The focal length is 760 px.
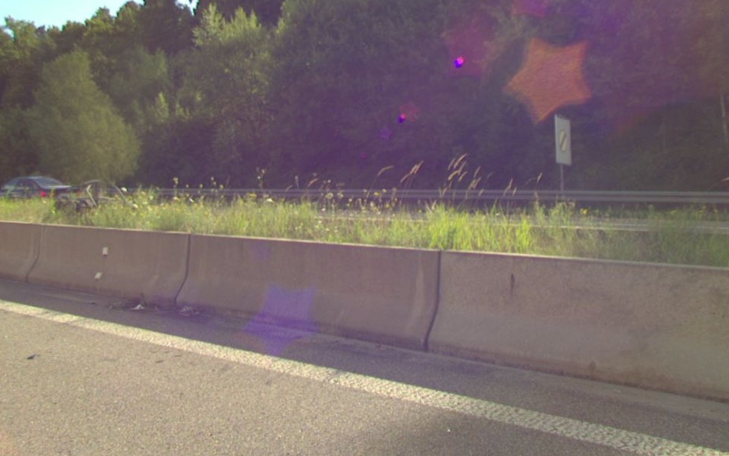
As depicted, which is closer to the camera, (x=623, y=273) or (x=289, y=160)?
(x=623, y=273)

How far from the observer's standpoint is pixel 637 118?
3082 centimetres

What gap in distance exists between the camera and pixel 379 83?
3216 centimetres

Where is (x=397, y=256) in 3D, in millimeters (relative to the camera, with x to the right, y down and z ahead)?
(293, 251, 7006)

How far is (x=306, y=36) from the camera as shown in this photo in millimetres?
35689

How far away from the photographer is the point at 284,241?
26.0 ft

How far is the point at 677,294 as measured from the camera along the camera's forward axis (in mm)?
5480

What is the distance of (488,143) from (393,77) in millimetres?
4927

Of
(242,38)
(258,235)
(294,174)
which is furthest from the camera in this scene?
(242,38)

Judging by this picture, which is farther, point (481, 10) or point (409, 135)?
point (409, 135)

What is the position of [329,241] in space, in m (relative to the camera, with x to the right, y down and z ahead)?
(-0.37, 0.13, 7.98)

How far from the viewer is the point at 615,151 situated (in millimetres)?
29781

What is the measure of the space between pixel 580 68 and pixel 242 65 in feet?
63.4

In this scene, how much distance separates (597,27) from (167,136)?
78.9 ft

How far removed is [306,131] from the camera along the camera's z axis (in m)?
34.6

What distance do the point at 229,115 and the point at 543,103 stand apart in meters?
16.7

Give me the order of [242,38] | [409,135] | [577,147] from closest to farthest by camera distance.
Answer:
[577,147] → [409,135] → [242,38]

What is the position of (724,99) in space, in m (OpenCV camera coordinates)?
(12.01, -4.23, 25.88)

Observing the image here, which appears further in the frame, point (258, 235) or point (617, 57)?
point (617, 57)

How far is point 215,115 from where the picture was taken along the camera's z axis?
135ft

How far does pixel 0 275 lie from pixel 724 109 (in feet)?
76.2

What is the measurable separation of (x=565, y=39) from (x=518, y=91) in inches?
176

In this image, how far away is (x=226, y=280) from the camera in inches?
334
